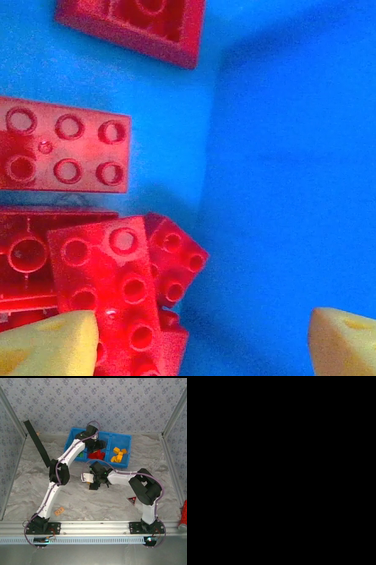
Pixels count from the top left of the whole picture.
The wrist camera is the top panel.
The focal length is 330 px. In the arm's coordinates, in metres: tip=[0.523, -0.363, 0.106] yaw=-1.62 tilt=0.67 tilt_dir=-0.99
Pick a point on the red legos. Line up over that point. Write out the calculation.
Red legos: pixel (33, 148)
Where the gripper would land: (158, 298)
Offset right in the image ≈ -0.036 m
Offset up in the image ≈ 0.052 m
Image right, in the arm's axes = (cos(yaw), sin(yaw)) = (cos(-1.62), sin(-1.62)) = (-0.049, -0.999)
Image up, in the arm's axes = (-sin(yaw), cos(yaw)) = (0.999, -0.049)
Move = offset right × image right + offset up × image up = -0.036 × (-0.049, -0.999) + 0.052 × (0.999, -0.049) = (0.054, 0.033) m
New position = tip + move = (0.523, -0.363) + (0.054, 0.033) = (0.577, -0.330) m
Distance to move = √(0.054² + 0.033²) = 0.063 m
Lined up before moving (within 0.02 m)? 0.063 ≥ 0.02, so no
